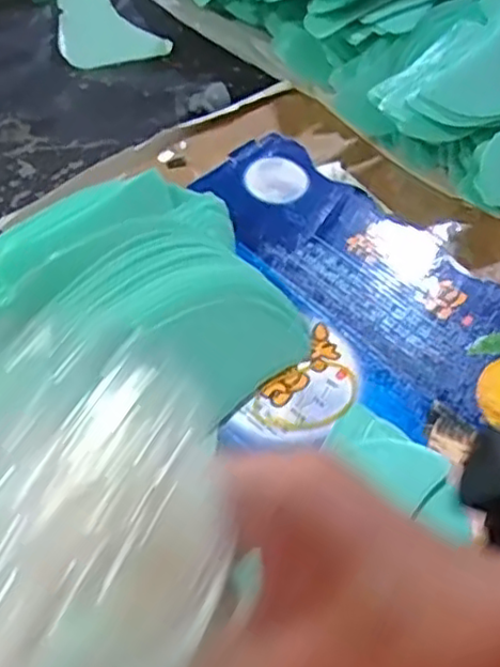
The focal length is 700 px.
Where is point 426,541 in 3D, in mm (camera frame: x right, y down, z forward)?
(55, 64, 214)

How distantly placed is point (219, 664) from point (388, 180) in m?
0.37

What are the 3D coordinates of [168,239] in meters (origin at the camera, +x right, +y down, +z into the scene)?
(-0.045, -0.052, 0.391)

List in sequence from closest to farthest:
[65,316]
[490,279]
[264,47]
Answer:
[65,316] < [490,279] < [264,47]

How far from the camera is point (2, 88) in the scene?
21.76 inches

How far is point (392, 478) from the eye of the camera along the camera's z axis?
1.166 ft

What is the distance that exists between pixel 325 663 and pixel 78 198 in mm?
308

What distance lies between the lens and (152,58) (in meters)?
0.57

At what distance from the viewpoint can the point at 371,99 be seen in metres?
0.47

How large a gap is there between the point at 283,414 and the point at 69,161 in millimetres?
251

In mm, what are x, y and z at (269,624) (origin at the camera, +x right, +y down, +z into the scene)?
(5, 78, 188)

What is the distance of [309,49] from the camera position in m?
0.52

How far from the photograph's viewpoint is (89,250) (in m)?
0.38

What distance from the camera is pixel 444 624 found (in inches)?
7.50

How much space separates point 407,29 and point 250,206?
0.583 ft

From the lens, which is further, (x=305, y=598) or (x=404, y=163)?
(x=404, y=163)

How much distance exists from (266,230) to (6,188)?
0.594 feet

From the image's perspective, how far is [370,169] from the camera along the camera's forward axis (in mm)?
494

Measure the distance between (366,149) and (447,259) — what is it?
11.8 centimetres

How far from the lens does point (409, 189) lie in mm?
484

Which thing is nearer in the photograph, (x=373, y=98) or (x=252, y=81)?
(x=373, y=98)

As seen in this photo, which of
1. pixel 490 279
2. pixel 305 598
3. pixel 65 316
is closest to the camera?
pixel 305 598

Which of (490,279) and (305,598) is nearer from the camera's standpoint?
(305,598)
